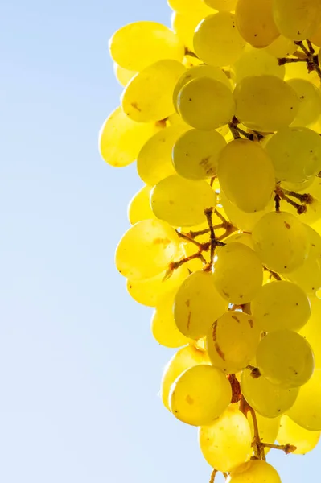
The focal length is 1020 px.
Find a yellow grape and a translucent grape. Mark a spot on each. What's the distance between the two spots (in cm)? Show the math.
Yellow grape: pixel (246, 175), depth ≈ 27.5 cm
Translucent grape: pixel (144, 45), depth ≈ 33.0 cm
Difference in the image plane ≈ 5.4 cm
Depth difference = 33.0 - 27.5 = 5.5 cm
Distance = √(difference in the image plane² + depth difference²) = √(5.4² + 5.5²) = 7.7 cm
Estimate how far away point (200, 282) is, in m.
0.287
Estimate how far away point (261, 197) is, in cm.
27.6
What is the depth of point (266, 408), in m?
0.277
